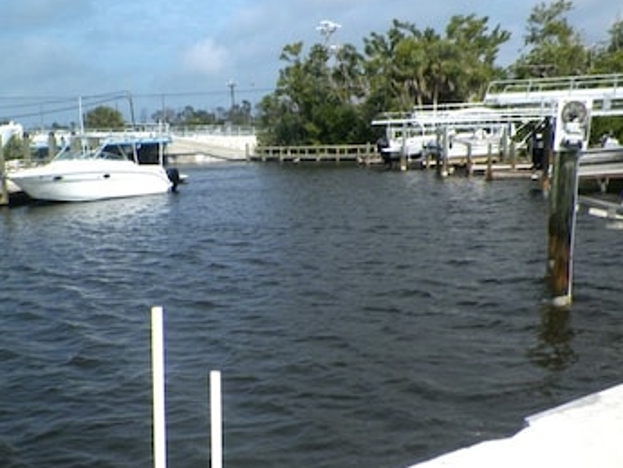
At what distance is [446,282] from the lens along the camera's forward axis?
55.1ft

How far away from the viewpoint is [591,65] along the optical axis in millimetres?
58666

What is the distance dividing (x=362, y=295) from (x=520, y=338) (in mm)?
4153

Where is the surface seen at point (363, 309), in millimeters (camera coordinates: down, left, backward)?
(1448, -977, -14366)

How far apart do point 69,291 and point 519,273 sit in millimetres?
10355

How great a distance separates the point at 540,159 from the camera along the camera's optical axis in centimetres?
4131

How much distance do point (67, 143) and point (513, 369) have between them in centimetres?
3193

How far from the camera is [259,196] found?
42385 mm

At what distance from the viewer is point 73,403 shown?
942cm

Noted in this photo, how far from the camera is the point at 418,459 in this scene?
7827 millimetres

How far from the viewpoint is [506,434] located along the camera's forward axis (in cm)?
845

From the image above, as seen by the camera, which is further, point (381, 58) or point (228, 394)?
point (381, 58)

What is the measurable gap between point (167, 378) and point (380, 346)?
348cm

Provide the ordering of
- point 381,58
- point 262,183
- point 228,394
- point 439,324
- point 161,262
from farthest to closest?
point 381,58 > point 262,183 > point 161,262 > point 439,324 > point 228,394

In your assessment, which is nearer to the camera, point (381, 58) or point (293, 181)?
point (293, 181)

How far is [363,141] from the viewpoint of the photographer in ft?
264

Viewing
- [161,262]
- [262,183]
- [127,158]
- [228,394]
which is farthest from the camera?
[262,183]

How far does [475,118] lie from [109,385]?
3886 centimetres

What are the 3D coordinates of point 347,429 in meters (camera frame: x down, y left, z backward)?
(2.24, -0.40, -8.61)

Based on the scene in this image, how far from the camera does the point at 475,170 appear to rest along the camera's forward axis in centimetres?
4923

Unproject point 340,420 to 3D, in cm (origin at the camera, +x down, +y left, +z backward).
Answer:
(220, -33, -887)

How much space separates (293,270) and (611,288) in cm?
726

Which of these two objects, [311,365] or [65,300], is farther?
[65,300]
